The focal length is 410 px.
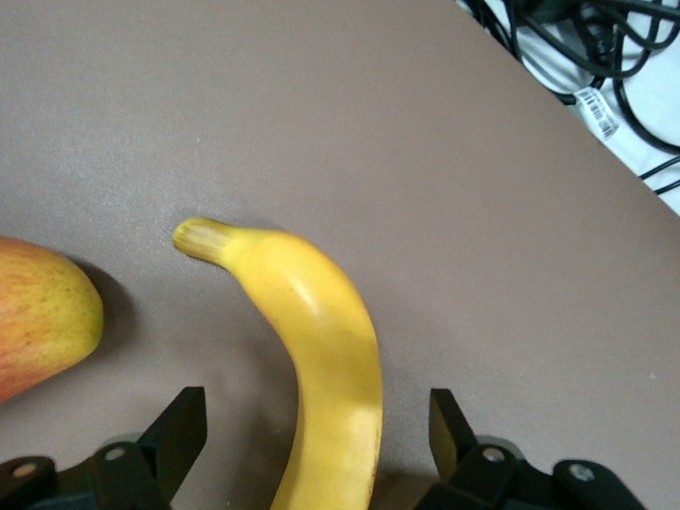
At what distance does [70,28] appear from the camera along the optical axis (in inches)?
7.23

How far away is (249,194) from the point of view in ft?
0.642

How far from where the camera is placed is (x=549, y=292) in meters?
0.225

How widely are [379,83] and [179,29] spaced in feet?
0.330

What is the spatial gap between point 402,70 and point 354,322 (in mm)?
137

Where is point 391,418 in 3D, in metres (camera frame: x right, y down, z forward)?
(0.024, 0.078, 0.203)

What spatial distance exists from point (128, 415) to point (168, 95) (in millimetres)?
146

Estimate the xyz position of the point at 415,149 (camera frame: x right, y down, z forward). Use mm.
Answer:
(38, -58, 215)

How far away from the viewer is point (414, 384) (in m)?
0.206

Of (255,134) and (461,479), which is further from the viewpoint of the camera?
(255,134)

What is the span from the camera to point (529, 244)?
225 millimetres

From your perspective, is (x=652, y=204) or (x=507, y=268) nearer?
(x=507, y=268)

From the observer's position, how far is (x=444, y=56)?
0.729 ft

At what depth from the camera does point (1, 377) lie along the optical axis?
134 mm

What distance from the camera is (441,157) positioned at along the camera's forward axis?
0.217 meters

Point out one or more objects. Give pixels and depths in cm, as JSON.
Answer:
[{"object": "banana", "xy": [318, 351], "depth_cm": 16.1}]

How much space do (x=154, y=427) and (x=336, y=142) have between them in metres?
0.147

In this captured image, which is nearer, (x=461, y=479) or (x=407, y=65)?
(x=461, y=479)
